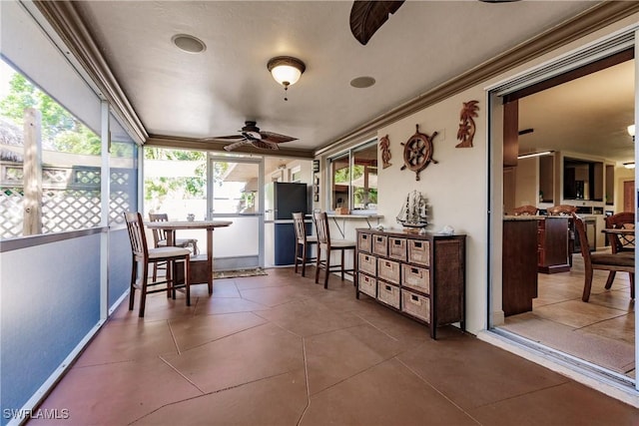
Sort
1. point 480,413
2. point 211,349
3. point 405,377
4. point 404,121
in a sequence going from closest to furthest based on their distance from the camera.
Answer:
point 480,413, point 405,377, point 211,349, point 404,121

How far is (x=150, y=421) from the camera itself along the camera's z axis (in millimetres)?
1410

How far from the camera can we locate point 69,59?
79.2 inches

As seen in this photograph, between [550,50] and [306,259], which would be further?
[306,259]

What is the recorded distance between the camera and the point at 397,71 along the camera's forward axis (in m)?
2.54

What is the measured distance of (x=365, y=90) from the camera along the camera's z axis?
297cm

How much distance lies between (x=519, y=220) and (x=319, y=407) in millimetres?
2445

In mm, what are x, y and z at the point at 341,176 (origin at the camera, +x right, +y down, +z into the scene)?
(408, -672, 5215)

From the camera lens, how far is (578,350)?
203 cm

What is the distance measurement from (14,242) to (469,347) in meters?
2.92

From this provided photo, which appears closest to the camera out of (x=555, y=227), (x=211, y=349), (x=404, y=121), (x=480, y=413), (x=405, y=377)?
(x=480, y=413)

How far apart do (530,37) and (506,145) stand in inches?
44.8

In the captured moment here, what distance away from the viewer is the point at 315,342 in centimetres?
229

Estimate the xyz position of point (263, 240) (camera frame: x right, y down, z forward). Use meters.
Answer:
(-1.07, 0.53, 5.43)

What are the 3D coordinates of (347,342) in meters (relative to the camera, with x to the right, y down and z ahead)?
(0.23, 1.03, 2.29)

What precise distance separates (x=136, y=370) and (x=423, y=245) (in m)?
2.31

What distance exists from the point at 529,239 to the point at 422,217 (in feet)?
3.36

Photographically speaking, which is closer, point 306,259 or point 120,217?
point 120,217

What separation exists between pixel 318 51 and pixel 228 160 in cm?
341

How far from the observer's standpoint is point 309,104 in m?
3.37

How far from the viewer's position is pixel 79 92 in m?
2.27

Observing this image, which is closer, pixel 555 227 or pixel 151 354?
pixel 151 354

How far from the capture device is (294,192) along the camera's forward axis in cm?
571
